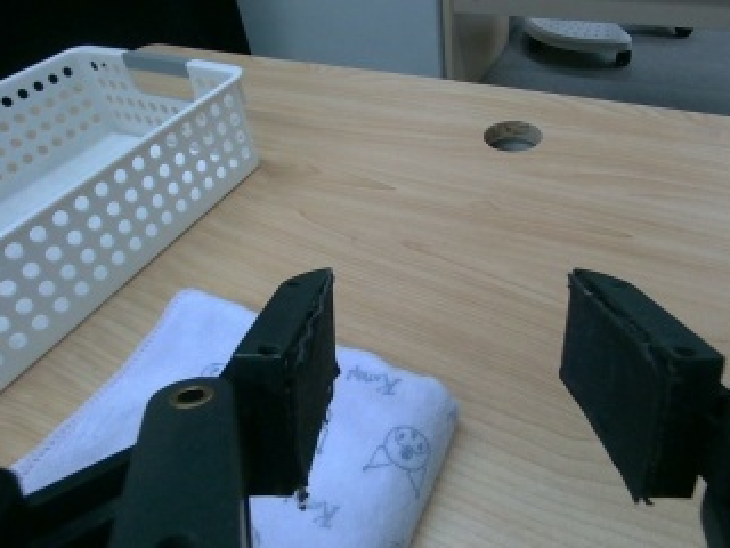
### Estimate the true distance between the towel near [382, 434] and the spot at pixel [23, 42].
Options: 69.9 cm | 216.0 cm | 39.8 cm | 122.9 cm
122.9 cm

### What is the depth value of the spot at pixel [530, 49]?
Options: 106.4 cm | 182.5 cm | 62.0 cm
182.5 cm

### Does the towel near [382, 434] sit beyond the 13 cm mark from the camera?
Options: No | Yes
Yes

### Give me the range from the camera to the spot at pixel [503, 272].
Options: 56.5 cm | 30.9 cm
30.9 cm

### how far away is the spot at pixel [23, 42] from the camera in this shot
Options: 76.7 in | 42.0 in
42.0 in

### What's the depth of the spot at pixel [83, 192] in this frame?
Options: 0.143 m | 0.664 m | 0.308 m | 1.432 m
0.308 m

